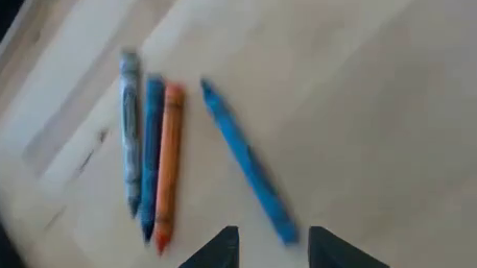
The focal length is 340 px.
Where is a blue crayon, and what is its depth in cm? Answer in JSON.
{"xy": [151, 151], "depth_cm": 18.1}
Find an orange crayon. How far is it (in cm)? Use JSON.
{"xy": [168, 163], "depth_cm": 17.8}
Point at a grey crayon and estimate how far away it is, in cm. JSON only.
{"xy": [130, 131], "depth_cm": 18.7}
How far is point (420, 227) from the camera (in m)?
0.138
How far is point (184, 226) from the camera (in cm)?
18.4
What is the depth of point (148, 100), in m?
0.179
